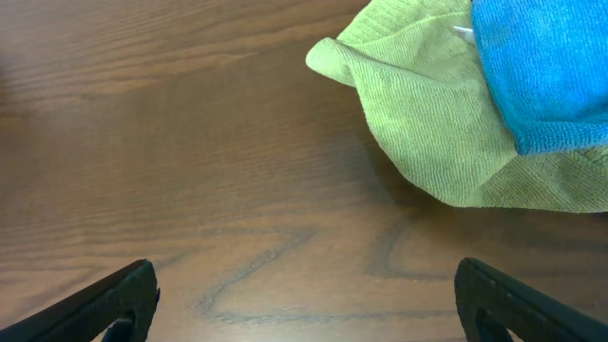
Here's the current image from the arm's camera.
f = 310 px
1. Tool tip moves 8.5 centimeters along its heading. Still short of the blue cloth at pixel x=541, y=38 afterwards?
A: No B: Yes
B
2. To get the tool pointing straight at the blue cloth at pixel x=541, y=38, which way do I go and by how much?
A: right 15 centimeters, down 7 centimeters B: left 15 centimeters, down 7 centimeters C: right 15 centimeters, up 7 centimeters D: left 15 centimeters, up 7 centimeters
C
